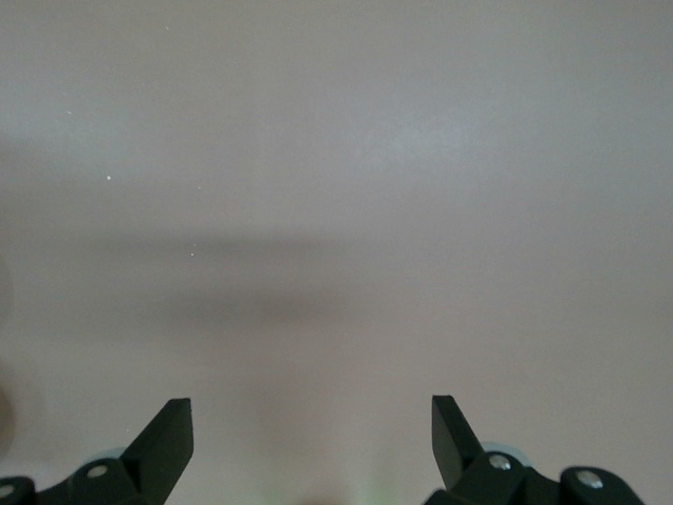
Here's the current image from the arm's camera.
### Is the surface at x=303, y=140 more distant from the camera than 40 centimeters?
Yes.

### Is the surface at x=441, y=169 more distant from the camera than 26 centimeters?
Yes.

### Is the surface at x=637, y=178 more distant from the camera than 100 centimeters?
No.

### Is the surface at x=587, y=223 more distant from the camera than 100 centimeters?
No.

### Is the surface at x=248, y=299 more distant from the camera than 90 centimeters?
No.

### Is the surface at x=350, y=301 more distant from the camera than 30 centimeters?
Yes.

